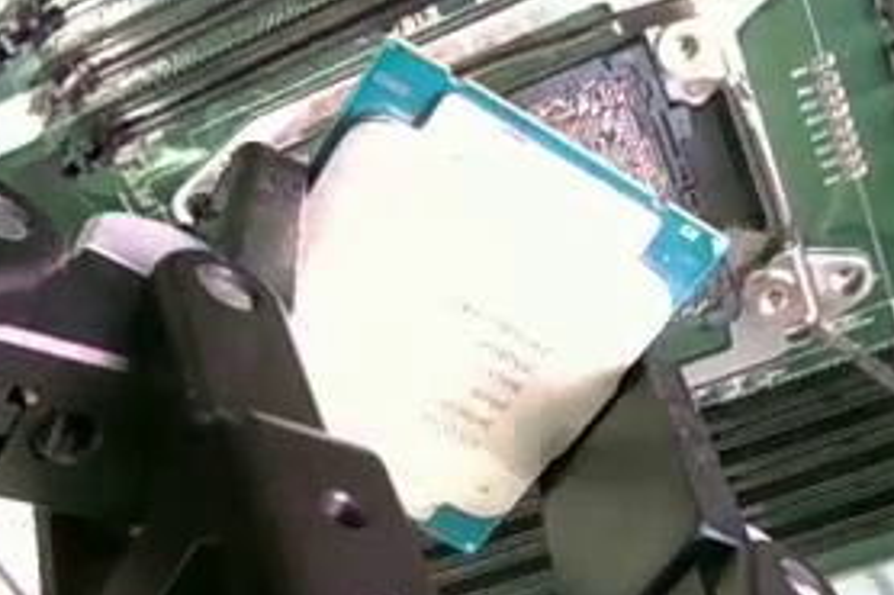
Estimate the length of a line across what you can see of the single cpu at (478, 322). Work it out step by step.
Real size: about 4.3 cm
Endpoints: (304, 213), (603, 401)
Apparent size = sqrt((603 - 304)^2 + (401 - 213)^2) = 353 px
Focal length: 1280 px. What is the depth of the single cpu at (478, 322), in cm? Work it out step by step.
Distance = focal length * real size / apparent size = 1280 * 4.3 / 353 = 15.6 cm
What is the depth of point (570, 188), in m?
0.145
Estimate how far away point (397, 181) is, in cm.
14.3
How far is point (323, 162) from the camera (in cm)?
14.6
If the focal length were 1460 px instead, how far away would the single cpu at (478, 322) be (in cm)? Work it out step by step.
Distance = focal length * real size / apparent size = 1460 * 4.3 / 353 = 17.8 cm
